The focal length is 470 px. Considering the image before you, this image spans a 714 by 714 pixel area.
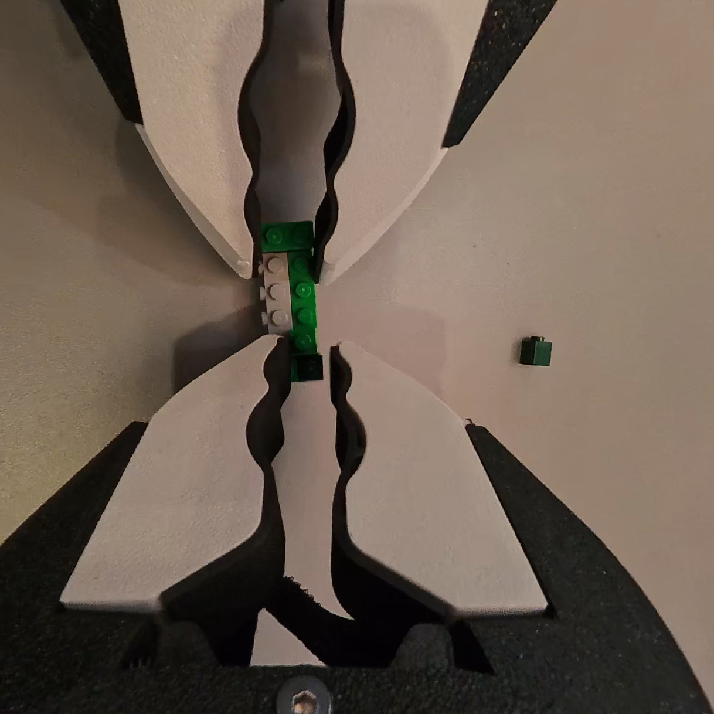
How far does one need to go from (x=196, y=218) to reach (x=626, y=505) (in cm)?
22.2

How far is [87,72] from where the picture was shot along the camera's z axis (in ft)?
0.450

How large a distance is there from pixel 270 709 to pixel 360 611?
0.091ft

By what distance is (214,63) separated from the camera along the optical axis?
0.307ft

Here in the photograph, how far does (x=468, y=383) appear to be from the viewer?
0.634ft

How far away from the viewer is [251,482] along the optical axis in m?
0.078

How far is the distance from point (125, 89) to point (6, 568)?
0.299ft

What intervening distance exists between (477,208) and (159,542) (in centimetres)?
16.5

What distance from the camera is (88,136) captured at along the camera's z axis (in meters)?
0.138

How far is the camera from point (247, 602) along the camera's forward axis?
6.8 centimetres

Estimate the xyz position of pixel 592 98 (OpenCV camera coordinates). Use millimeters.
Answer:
(91, -101, 203)

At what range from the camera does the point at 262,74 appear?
156 millimetres

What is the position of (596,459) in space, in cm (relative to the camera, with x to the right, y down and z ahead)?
(10.4, 4.7, 22.0)

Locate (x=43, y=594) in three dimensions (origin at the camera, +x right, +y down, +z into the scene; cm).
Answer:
(-4.2, 3.2, 5.8)

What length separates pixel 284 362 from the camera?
0.405ft

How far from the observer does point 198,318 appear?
15.4 centimetres
